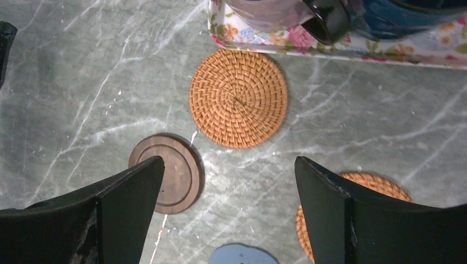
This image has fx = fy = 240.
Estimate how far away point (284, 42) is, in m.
0.219
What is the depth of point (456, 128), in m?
0.197
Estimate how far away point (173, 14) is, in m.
0.243
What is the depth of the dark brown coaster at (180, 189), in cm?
26.1
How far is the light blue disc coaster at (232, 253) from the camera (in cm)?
27.0
